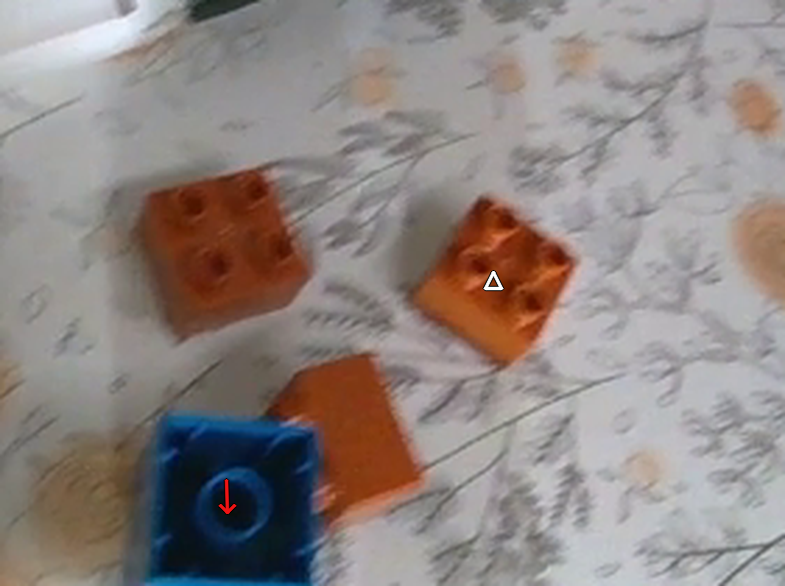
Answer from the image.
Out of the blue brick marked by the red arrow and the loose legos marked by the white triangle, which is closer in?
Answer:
The blue brick.
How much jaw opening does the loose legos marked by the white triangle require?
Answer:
3.2 cm.
